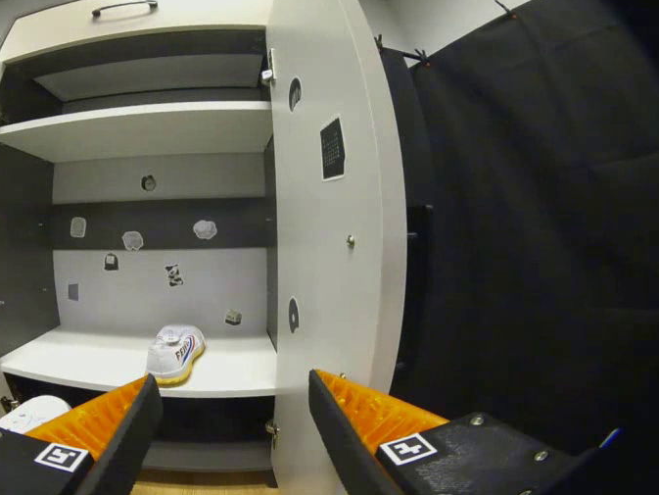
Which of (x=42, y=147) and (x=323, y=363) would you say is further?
(x=42, y=147)

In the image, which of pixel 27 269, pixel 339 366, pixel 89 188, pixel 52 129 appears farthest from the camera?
pixel 89 188

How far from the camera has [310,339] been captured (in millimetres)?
256

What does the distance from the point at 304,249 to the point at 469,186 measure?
815 mm

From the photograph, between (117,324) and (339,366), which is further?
(117,324)

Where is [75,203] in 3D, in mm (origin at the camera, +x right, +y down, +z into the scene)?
(-558, -110, 521)

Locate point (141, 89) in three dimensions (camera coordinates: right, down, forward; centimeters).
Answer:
(-39.7, -41.3, 52.6)

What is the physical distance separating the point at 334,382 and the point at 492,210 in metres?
0.881

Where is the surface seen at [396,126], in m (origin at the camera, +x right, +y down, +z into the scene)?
(0.038, -0.068, 0.149)

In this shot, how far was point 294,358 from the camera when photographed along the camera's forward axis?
0.308 m

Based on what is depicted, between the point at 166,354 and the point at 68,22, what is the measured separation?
66.4 centimetres

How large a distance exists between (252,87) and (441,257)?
2.579ft

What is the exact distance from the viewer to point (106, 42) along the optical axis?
304mm

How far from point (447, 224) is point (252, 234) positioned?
634 mm

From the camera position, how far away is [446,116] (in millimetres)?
941

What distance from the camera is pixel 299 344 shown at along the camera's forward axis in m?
0.293

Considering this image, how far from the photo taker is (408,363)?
914mm

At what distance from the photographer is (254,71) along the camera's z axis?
548 millimetres

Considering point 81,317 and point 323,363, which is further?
point 81,317

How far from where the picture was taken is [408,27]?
4.289 ft

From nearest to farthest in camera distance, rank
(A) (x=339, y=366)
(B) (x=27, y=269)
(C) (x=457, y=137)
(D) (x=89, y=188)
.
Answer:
1. (A) (x=339, y=366)
2. (B) (x=27, y=269)
3. (D) (x=89, y=188)
4. (C) (x=457, y=137)

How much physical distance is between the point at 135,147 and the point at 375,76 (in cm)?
55.9

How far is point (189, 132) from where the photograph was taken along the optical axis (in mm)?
476
